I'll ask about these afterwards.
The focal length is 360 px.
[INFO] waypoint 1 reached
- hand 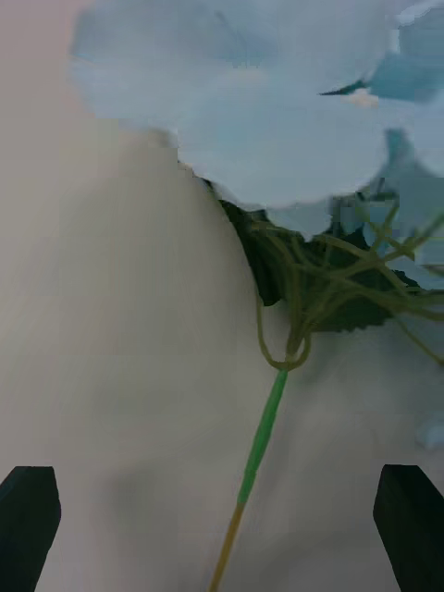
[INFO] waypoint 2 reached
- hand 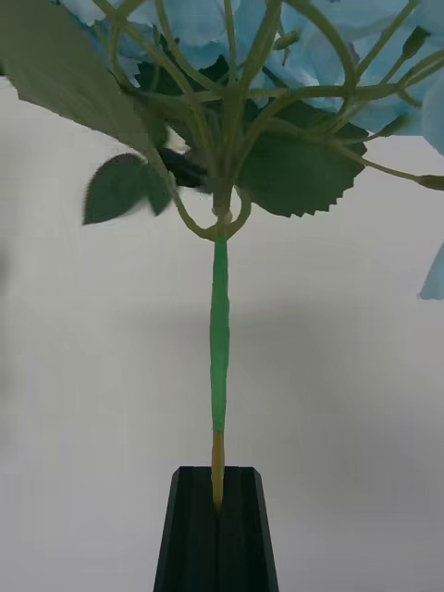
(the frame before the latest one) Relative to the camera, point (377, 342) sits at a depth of 0.15 m.
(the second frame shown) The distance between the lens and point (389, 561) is 0.26 m.
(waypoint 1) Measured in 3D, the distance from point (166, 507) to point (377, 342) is 0.11 m.
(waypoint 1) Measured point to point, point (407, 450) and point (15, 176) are 0.20 m apart.
